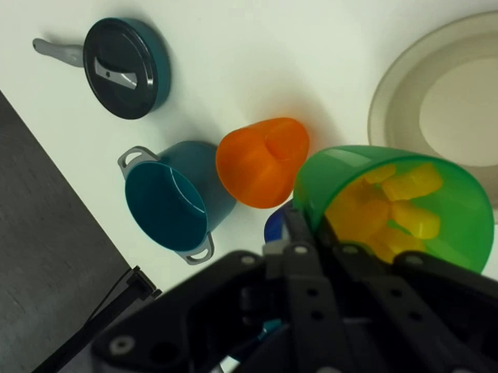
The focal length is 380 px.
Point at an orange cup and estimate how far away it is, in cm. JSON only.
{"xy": [263, 149], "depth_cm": 41.0}
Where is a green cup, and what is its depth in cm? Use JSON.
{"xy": [340, 163], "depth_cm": 17.0}
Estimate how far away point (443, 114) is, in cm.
31.4
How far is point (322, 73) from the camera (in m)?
0.351
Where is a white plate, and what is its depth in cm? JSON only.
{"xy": [467, 104], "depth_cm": 30.3}
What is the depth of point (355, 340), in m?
0.089
